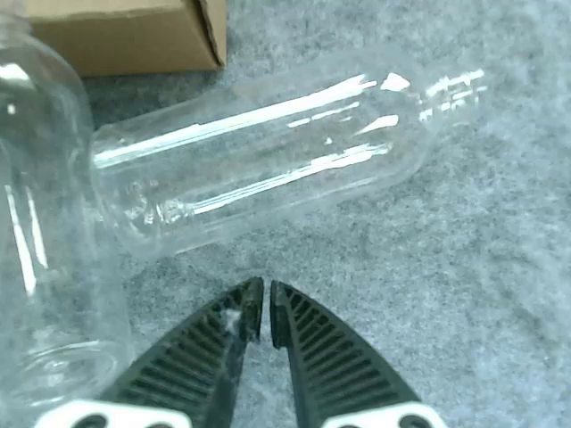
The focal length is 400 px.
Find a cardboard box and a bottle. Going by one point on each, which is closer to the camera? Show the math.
Cardboard box: pixel (105, 37), depth ~ 11.9 cm
Bottle: pixel (217, 164), depth ~ 14.3 cm
Compare the depths: 11.9 < 14.3
Closer: cardboard box
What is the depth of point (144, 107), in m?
0.147
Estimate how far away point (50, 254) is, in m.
0.141
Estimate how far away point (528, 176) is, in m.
0.137
